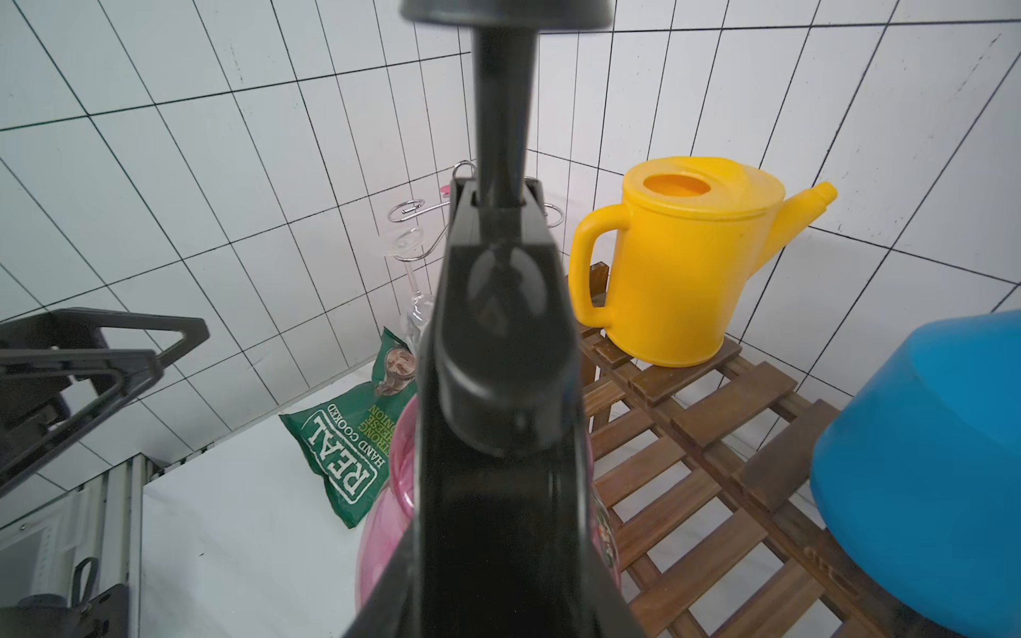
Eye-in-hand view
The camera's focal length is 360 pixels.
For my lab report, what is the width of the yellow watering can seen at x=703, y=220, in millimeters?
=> That'd be about 99 millimeters.
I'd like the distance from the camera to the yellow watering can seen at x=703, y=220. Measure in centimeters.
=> 20.9 centimeters or so.
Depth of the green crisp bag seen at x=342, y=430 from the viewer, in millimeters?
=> Depth: 517 millimeters.
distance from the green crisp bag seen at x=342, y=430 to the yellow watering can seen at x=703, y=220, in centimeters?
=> It's about 50.5 centimeters.
